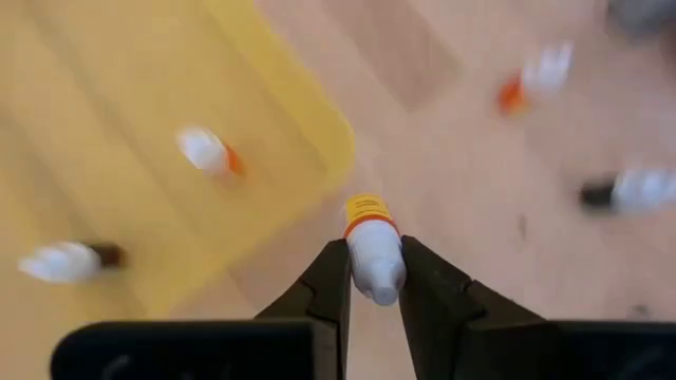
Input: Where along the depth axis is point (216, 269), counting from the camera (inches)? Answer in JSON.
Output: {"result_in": 7.4}
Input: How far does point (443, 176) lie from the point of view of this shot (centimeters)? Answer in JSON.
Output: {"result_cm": 20.2}
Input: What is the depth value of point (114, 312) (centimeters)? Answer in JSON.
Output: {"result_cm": 18.2}
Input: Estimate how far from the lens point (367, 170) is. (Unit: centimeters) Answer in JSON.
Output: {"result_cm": 20.1}
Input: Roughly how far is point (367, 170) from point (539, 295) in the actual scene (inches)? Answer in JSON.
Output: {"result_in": 4.8}
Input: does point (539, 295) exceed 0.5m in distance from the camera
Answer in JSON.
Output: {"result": false}
